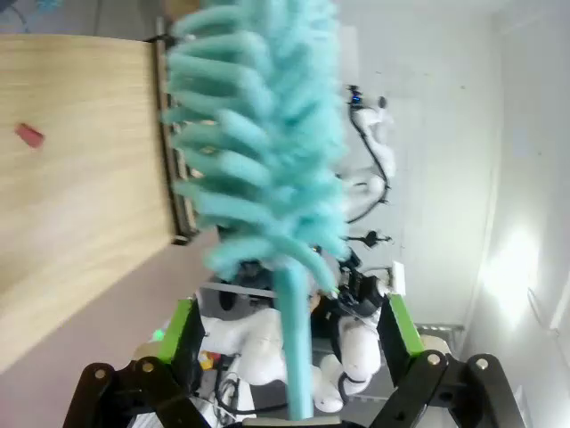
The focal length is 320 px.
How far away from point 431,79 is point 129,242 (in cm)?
459.4

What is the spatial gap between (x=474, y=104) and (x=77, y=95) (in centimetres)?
475.6

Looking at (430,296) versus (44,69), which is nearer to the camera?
(44,69)

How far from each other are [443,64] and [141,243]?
468.9 cm

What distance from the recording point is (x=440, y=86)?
3928mm

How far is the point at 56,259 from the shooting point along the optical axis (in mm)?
465

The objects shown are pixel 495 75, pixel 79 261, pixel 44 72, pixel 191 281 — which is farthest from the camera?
pixel 495 75

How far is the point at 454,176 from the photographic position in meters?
4.148

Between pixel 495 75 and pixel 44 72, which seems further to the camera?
pixel 495 75

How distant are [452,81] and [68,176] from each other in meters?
4.775

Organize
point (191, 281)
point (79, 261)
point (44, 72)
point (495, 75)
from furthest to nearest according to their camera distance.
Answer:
point (495, 75)
point (191, 281)
point (79, 261)
point (44, 72)

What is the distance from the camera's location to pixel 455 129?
399.4cm

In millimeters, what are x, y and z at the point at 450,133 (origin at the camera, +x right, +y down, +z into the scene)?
(2243, -1371, 4033)

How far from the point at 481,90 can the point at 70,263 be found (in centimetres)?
493.5

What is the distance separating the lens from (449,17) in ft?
11.720

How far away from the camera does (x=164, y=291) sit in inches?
31.26

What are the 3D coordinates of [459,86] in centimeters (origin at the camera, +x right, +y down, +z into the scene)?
(238.3, -205.0, 383.4)

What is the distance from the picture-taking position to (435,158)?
4.171 metres

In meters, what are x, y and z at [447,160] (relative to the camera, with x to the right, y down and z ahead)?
(2.213, -0.997, 4.128)

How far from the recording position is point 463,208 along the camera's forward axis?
421.1cm

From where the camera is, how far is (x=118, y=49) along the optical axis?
20.53 inches

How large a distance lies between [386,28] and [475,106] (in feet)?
5.568
